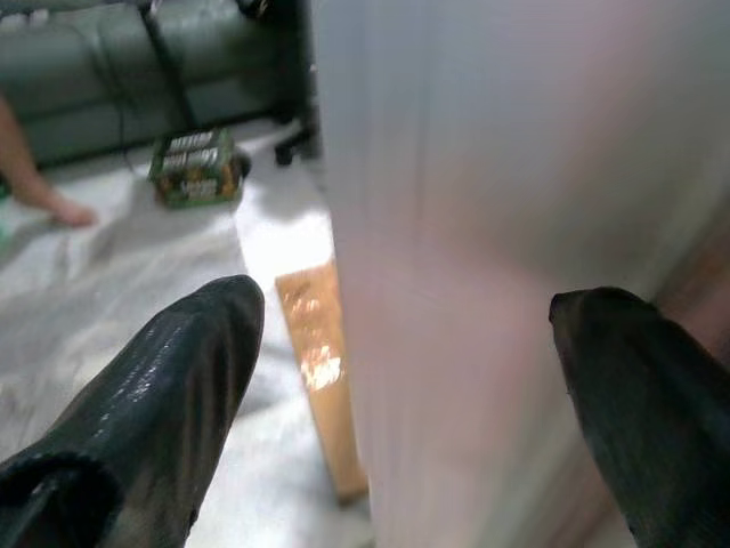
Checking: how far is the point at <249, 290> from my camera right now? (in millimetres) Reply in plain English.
The point at <249, 290> has a depth from the camera of 98 millimetres.
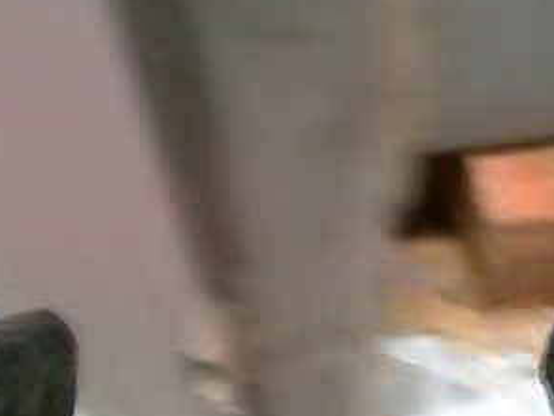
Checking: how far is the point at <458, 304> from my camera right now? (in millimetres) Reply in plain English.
The point at <458, 304> has a depth from the camera of 898 millimetres.
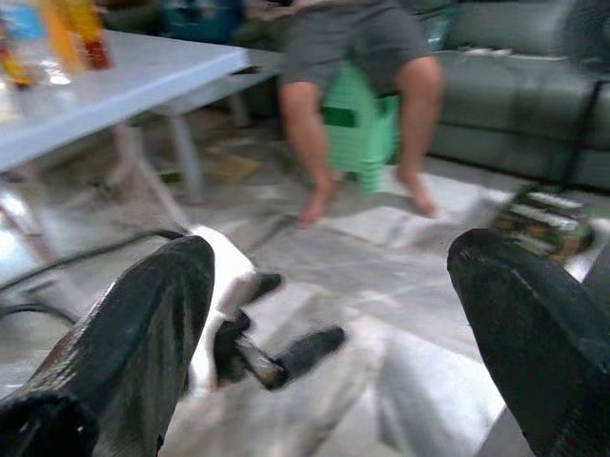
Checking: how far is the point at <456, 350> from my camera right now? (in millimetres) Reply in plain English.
The point at <456, 350> has a depth from the camera of 1039 millimetres.
